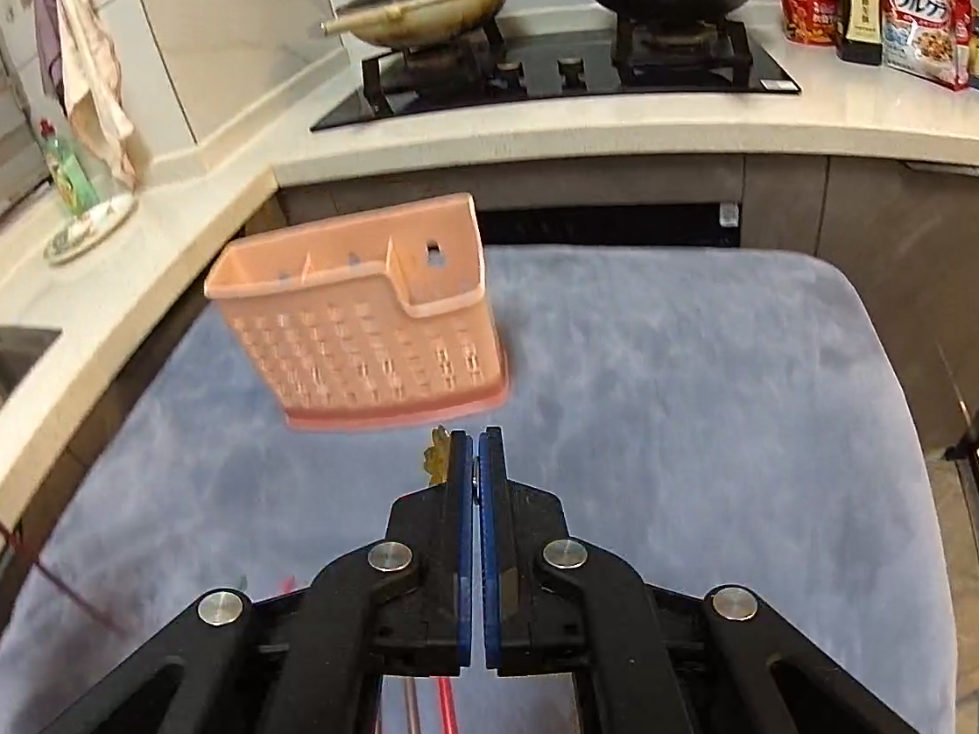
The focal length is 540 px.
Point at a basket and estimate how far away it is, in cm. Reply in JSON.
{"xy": [363, 321], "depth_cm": 34.6}
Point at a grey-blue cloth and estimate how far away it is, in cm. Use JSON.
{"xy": [714, 415], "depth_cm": 35.9}
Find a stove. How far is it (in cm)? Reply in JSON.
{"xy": [480, 67], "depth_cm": 88.4}
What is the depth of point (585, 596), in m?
0.069
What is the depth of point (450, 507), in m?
0.092
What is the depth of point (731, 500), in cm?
30.6
